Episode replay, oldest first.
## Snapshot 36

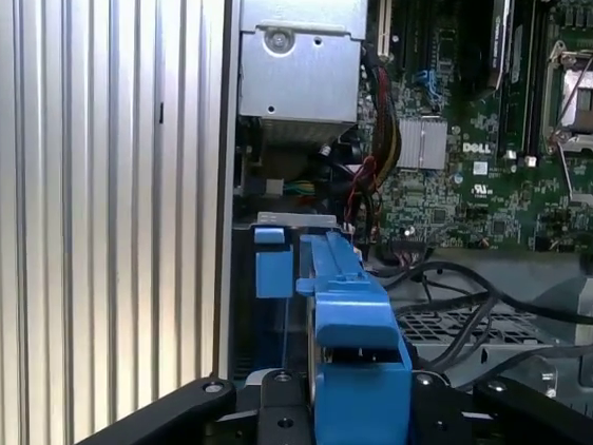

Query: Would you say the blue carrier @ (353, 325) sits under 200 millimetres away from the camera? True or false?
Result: True.
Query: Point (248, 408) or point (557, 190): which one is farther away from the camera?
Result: Point (557, 190).
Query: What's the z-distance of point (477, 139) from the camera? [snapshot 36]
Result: 374 millimetres.
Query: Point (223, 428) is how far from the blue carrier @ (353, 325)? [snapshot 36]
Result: 42 millimetres.
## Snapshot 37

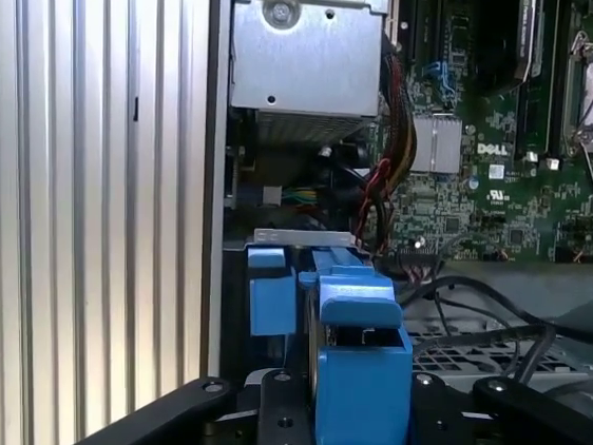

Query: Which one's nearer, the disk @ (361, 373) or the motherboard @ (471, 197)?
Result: The disk.
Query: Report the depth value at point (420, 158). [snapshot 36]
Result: 363 millimetres.
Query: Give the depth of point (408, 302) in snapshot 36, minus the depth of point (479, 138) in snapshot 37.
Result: 52 millimetres.
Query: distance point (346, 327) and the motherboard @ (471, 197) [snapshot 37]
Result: 270 millimetres.
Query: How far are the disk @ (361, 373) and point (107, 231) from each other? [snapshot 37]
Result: 287 millimetres.
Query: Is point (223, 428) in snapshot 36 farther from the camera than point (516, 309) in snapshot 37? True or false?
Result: False.
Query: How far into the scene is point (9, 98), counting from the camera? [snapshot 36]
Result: 364 millimetres.
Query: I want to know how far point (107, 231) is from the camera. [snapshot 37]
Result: 332 millimetres.
